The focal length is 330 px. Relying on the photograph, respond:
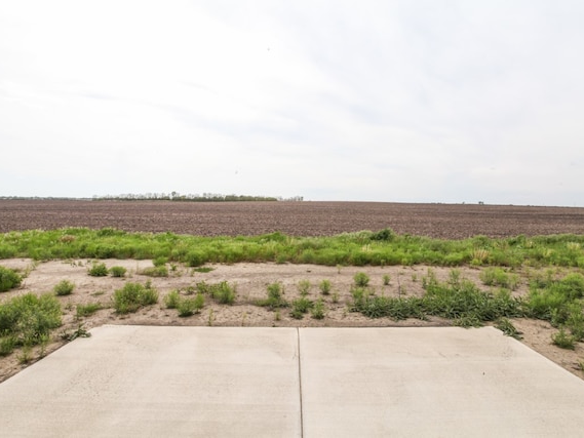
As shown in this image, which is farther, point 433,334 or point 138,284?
point 138,284

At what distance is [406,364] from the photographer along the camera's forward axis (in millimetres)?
3714

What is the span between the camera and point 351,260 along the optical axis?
1018cm

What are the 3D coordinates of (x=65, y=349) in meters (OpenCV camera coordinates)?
(-2.78, 1.60, 4.10)

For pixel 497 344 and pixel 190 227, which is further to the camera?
pixel 190 227

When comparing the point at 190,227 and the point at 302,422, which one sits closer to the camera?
the point at 302,422

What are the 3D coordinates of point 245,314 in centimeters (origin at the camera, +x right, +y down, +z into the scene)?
(-77, 160, 551)

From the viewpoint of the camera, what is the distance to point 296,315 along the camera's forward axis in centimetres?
537

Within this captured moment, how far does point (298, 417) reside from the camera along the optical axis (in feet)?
9.27

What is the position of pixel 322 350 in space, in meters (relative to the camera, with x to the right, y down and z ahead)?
(0.39, 1.63, 4.07)

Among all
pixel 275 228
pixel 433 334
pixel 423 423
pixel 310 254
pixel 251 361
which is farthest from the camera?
pixel 275 228

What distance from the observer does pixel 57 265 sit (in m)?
9.40

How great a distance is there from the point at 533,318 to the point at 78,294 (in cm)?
838

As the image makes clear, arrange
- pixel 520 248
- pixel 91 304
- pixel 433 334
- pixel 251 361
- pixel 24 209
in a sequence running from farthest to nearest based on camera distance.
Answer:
pixel 24 209 → pixel 520 248 → pixel 91 304 → pixel 433 334 → pixel 251 361

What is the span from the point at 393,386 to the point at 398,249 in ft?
29.3

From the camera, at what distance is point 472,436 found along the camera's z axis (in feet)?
8.49

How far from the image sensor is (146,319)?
5.23m

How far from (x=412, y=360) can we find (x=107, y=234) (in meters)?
15.8

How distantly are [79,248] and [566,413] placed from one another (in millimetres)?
12442

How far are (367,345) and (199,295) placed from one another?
122 inches

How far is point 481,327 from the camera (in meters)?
4.95

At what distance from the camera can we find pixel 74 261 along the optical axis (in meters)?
9.92

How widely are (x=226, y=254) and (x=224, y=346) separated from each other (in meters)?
6.51
